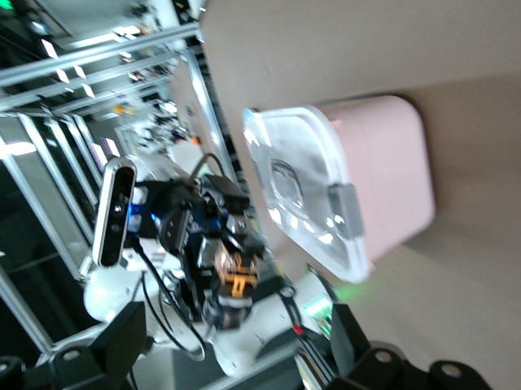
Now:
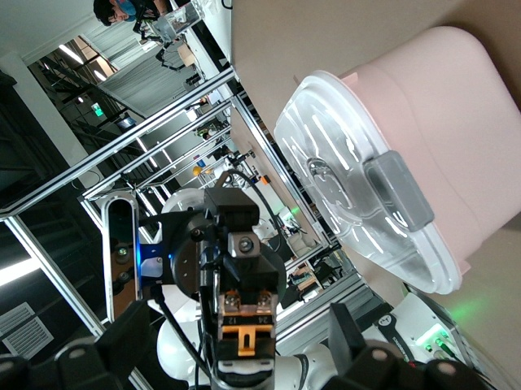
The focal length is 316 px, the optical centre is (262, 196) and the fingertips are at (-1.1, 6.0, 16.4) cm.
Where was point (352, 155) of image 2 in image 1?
[320, 174]
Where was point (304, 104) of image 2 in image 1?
[291, 124]
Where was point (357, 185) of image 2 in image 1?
[315, 194]
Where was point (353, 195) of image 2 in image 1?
[308, 199]
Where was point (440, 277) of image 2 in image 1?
[355, 271]
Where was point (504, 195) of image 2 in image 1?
[407, 224]
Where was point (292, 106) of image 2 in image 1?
[278, 119]
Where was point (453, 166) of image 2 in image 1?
[384, 200]
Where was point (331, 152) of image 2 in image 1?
[301, 164]
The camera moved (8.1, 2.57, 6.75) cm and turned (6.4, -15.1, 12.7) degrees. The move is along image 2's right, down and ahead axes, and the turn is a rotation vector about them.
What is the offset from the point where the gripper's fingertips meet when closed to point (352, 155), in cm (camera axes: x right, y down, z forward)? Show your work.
In image 1: (320, 174)
Lens distortion: small
Corrected for the turn = (320, 174) rotated by (-6.4, 15.1, -12.7) degrees = (409, 186)
Disparity in x = 409 - 352 = 57 px
Pixels from centre = 409 - 262 = 147 px
Depth = (focal length · move right - pixels from centre · move ahead) / disparity = (316 · 8.1 - 147 · 6.75) / 57 = (2559.6 - 992.25) / 57 = 1567.35 / 57 = 27.5 cm
Right of the camera = (x - centre x) · depth / focal length = (352 - 262) · 27.5 / 316 = 7.8 cm
Down from the camera = (y - centre y) · depth / focal length = (155 - 196) · 27.5 / 316 = -3.6 cm
Offset = (right, down, depth) - fingertips = (7.8, -3.6, 27.5) - (-1.1, 6.0, 16.4) = (8.9, -9.6, 11.1) cm
Between the fingers? no
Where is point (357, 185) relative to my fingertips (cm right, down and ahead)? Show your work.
In image 1: (315, 194)
Lens distortion: small
Corrected for the turn = (315, 194) rotated by (-6.4, 15.1, -12.7) degrees = (409, 208)
Disparity in x = 409 - 357 = 52 px
Pixels from centre = 409 - 262 = 147 px
Depth = (focal length · move right - pixels from centre · move ahead) / disparity = (316 · 8.1 - 147 · 6.75) / 52 = (2559.6 - 992.25) / 52 = 1567.35 / 52 = 30.1 cm
Right of the camera = (x - centre x) · depth / focal length = (357 - 262) · 30.1 / 316 = 9.0 cm
Down from the camera = (y - centre y) · depth / focal length = (185 - 196) · 30.1 / 316 = -1.0 cm
Offset = (right, down, depth) - fingertips = (9.0, -1.0, 30.1) - (-1.1, 6.0, 16.4) = (10.1, -7.0, 13.7) cm
Between the fingers? no
